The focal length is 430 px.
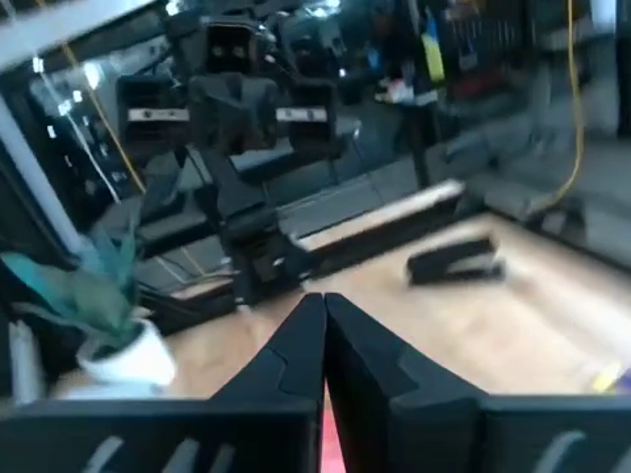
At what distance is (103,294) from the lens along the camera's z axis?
0.468 meters

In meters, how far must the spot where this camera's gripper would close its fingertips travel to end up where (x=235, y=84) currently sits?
0.301

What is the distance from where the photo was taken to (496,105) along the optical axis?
3541 mm

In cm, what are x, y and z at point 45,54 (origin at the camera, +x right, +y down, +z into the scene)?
(-198.8, -134.0, 297.4)

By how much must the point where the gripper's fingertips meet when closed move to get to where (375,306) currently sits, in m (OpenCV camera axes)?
(0.074, 0.074, 0.454)

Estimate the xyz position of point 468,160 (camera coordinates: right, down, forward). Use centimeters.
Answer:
(120.1, -59.6, 343.7)

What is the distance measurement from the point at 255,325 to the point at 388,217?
0.328 m

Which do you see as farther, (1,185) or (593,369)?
(1,185)

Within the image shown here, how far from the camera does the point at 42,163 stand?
10.506 feet

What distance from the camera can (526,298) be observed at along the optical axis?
490 mm

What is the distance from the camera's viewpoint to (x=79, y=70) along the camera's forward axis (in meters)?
3.072

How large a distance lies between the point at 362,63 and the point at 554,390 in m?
3.446

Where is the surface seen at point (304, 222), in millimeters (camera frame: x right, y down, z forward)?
(-89, -104, 3214)

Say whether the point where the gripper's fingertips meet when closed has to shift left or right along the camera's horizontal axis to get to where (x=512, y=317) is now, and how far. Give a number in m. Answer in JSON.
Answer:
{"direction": "right", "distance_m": 0.208}

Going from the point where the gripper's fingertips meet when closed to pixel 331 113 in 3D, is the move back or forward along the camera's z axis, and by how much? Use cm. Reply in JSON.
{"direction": "forward", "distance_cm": 29.6}

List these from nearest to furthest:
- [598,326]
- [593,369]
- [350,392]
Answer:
[350,392], [593,369], [598,326]

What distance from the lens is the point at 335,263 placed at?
0.683 metres

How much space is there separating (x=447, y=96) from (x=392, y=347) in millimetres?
2387

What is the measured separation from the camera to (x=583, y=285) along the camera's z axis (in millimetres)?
483

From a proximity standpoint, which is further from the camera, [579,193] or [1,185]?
[1,185]

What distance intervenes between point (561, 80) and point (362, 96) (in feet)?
4.882

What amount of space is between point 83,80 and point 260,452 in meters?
3.739

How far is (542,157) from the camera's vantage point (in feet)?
9.980

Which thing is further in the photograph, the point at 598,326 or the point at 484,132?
the point at 484,132

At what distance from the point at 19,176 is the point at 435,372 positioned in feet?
11.726

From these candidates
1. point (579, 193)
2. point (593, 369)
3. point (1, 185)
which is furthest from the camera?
point (1, 185)

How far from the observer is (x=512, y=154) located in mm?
3266
